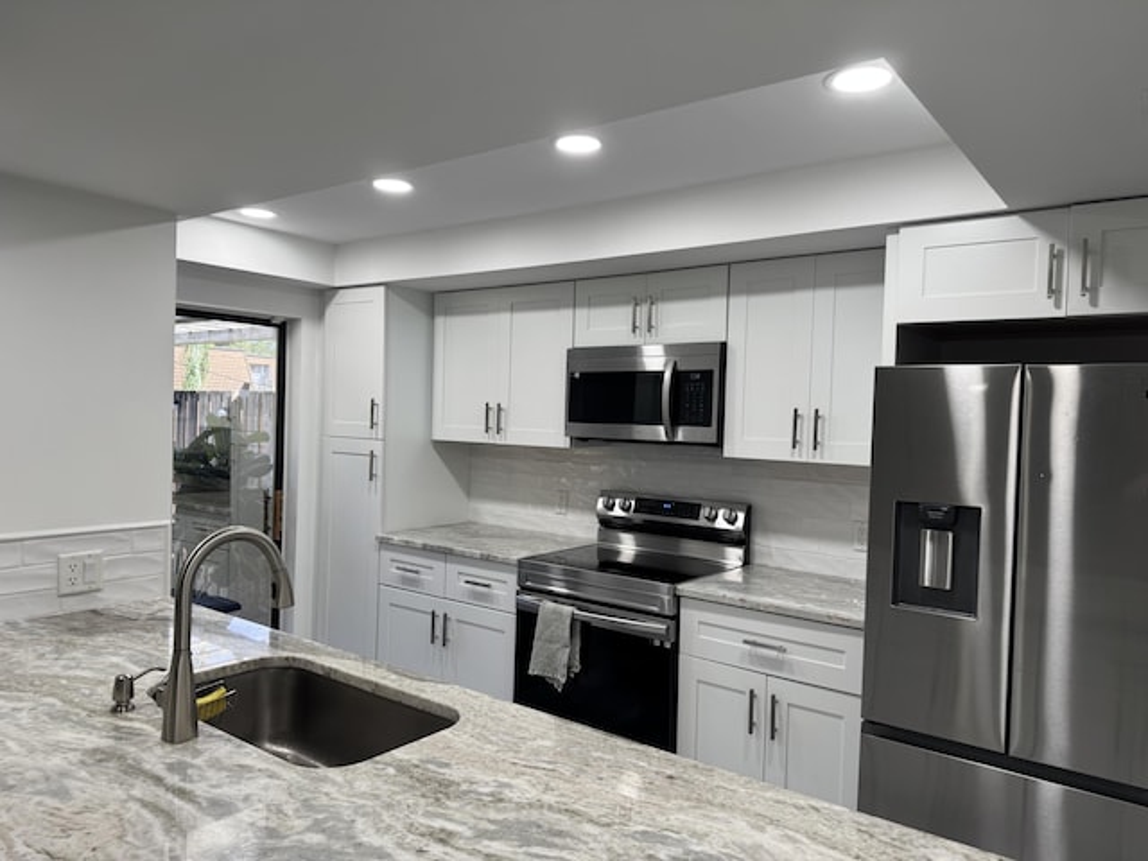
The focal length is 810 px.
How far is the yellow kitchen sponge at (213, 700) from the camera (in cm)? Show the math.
Edges: (196, 711), (231, 693)
Physical span ≈ 7.9 cm
Span in the image = sqrt((231 - 196)^2 + (711 - 693)^2) = 39 px
Distance from the camera = focal length * physical span / span in the image = 810 * 7.9 / 39 = 164.1 cm
